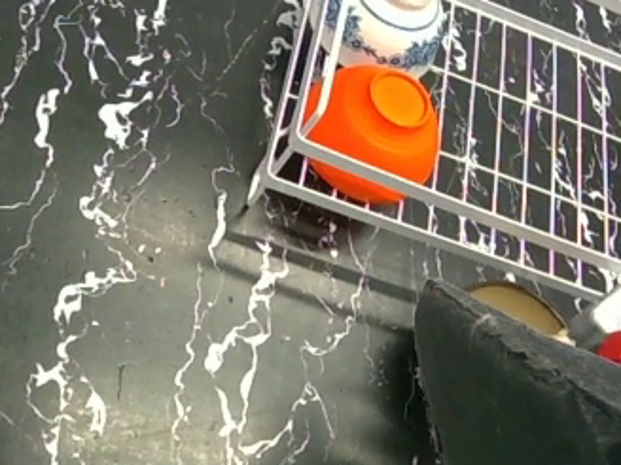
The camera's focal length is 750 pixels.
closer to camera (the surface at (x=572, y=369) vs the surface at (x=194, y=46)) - the surface at (x=572, y=369)
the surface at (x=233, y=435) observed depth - 49.5 cm
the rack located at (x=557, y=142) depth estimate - 73.0 cm
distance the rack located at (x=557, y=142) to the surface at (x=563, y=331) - 23.4 cm
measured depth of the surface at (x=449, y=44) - 71.9 cm
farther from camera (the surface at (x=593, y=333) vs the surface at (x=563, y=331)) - the surface at (x=563, y=331)
